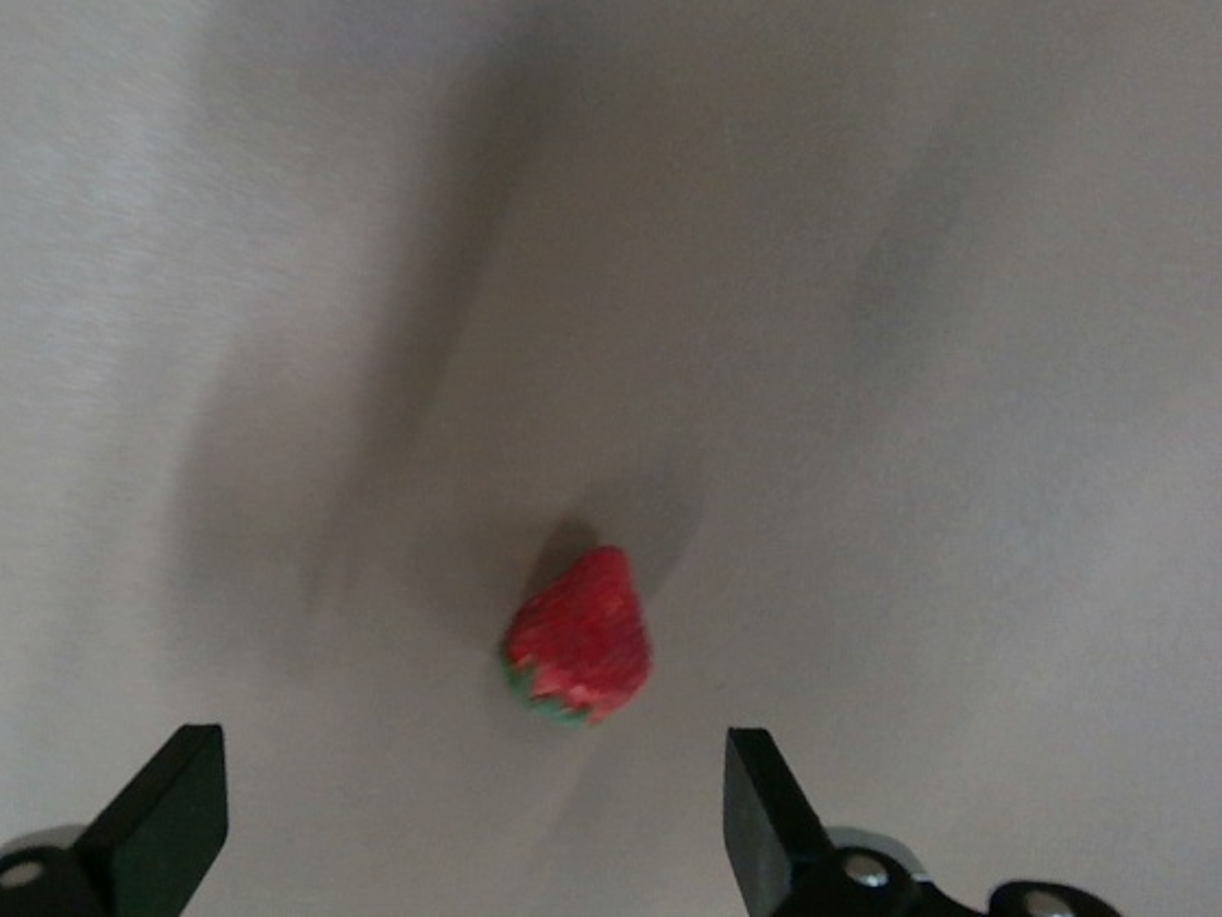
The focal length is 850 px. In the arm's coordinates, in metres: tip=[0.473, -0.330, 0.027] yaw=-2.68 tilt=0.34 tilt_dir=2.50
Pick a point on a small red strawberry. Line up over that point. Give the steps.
Small red strawberry: at (576, 650)
Where the gripper would land: (465, 653)
Error right in the image ≈ 0.023 m
Error up in the image ≈ 0.008 m
Image right, in the arm's axes = (cos(yaw), sin(yaw)) = (cos(-2.68), sin(-2.68)) = (-0.895, -0.445)
Image up, in the arm's axes = (-sin(yaw), cos(yaw)) = (0.445, -0.895)
Move = error right × image right + error up × image up = 0.023 × (-0.895, -0.445) + 0.008 × (0.445, -0.895) = (-0.017, -0.017) m
Target = tip + move = (0.473, -0.330) + (-0.017, -0.017) = (0.456, -0.347) m
Length of the move = √((-0.017)² + (-0.017)²) = 0.024 m
Lined up before the move (within 0.02 m)? 0.024 ≥ 0.02, so no
